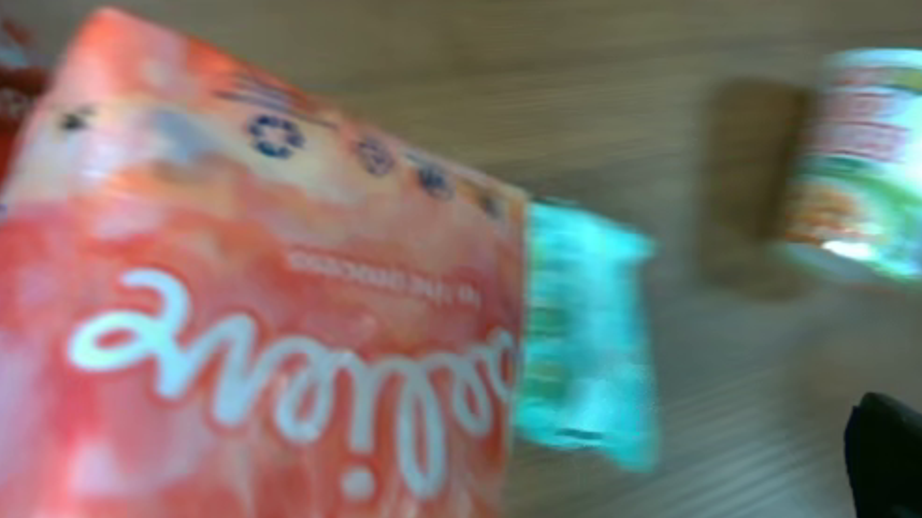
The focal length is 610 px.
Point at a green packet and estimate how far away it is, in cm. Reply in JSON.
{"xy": [586, 399], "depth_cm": 24.4}
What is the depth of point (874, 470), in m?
0.087
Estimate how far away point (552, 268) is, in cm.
25.4
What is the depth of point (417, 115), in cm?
27.8
